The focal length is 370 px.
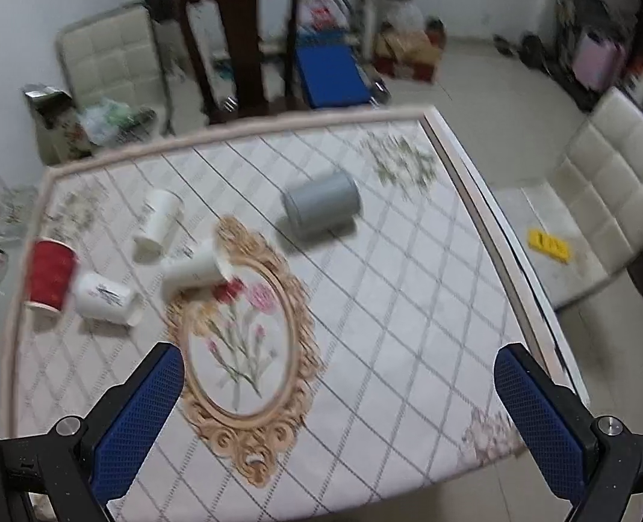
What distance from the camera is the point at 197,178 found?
25.15 inches

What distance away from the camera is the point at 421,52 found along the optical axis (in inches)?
73.60

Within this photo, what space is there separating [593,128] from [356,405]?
3.251 ft

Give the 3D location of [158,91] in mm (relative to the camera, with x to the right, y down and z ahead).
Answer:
(-645, -647, 1229)

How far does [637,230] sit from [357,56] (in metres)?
1.908

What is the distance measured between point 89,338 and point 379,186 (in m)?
0.542

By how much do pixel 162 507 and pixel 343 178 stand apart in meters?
0.523

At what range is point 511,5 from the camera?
205.2 cm

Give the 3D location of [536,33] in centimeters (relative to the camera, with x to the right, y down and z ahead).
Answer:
(172.7, -182.2, 220.5)

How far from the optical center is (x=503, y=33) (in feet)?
7.479

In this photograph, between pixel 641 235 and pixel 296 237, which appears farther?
pixel 641 235

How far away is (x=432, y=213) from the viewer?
1.959ft

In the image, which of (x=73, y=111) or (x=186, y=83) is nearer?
(x=73, y=111)

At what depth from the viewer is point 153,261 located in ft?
1.804

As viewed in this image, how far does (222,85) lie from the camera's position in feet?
6.681

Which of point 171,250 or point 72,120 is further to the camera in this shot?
point 72,120

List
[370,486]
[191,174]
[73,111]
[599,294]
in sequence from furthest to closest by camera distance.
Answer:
[599,294]
[73,111]
[191,174]
[370,486]

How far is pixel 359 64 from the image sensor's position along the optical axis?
2.054 metres

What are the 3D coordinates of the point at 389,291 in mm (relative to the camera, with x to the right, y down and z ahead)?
(97, 44, 524)

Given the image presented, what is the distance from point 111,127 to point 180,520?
123.9cm

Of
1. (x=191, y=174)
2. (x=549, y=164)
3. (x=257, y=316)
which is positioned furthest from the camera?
(x=549, y=164)

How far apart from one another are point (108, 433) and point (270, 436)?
0.390 m

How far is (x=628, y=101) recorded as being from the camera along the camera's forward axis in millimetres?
673
